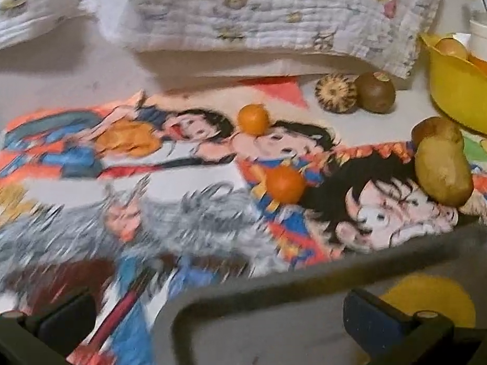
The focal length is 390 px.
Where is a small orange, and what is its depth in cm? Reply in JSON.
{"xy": [252, 118], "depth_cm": 40.4}
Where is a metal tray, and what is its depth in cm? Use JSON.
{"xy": [217, 338], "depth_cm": 21.9}
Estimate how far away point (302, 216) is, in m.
0.312
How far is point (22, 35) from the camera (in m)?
0.340
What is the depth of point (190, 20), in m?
0.373
